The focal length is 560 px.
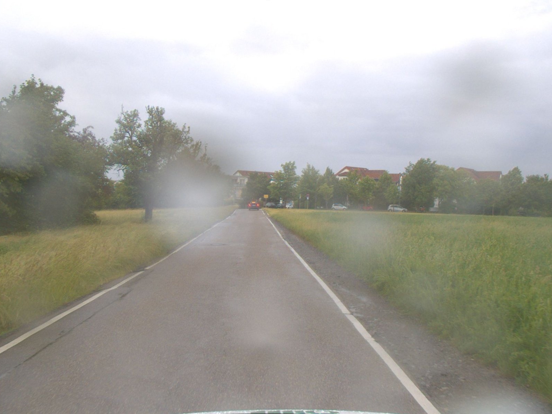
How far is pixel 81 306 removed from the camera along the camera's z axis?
8798mm

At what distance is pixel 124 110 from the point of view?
41.5 meters

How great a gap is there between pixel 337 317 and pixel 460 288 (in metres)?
1.78

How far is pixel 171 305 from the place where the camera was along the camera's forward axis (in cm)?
873

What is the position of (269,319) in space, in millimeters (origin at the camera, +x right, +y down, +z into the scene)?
(-93, 1489, 7737)

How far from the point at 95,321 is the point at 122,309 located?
80 cm

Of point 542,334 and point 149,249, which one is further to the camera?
point 149,249

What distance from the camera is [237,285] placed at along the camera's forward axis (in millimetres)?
10922

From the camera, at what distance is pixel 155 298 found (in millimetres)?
9429

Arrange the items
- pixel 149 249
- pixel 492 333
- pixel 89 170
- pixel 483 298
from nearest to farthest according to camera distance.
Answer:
1. pixel 492 333
2. pixel 483 298
3. pixel 149 249
4. pixel 89 170

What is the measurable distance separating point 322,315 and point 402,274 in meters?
2.71

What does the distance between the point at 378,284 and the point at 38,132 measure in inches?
841

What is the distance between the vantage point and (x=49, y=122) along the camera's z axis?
29663 millimetres

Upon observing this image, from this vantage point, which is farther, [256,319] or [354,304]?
[354,304]

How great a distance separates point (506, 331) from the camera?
20.3 ft

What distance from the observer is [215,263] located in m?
15.2

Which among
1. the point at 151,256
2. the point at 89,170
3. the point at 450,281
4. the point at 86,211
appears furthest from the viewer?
the point at 86,211

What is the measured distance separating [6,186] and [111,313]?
63.3ft

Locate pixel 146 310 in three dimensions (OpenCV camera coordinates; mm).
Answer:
(-1966, 1495, 8412)

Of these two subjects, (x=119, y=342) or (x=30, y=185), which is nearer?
(x=119, y=342)

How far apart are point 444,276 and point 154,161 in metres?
34.9

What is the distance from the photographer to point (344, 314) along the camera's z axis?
840 centimetres

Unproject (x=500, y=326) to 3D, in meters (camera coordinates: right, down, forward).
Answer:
(2.50, 1.27, 6.25)
